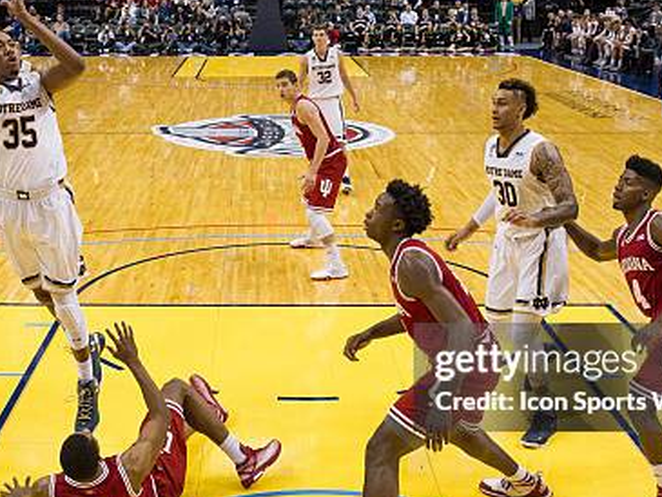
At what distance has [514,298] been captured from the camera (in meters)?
5.58

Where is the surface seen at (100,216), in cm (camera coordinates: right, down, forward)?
(-231, -32, 1013)

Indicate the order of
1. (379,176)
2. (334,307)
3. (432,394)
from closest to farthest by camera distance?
(432,394) < (334,307) < (379,176)

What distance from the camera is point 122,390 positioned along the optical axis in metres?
6.04

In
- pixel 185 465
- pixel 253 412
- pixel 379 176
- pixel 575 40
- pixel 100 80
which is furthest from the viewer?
pixel 575 40

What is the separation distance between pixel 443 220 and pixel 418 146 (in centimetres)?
405

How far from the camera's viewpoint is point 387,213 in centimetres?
405

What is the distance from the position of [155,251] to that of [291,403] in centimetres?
344

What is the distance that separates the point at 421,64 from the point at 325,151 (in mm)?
16514

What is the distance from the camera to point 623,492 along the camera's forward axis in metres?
4.91

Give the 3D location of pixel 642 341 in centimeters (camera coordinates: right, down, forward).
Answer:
(135, 41, 442)

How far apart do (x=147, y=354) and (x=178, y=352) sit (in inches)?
7.8

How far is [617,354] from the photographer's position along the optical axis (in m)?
6.86

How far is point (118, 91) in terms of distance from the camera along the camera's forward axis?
62.6ft

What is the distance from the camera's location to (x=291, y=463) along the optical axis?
5151mm

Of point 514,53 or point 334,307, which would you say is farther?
point 514,53

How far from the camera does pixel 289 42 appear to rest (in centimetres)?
2619

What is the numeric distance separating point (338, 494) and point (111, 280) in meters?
3.83

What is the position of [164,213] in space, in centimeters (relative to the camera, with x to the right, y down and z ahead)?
(-169, -36, 1026)

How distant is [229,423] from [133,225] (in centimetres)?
458

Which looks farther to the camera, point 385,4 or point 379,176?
point 385,4

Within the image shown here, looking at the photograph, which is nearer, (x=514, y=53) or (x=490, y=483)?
(x=490, y=483)

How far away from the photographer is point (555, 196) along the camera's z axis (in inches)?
202
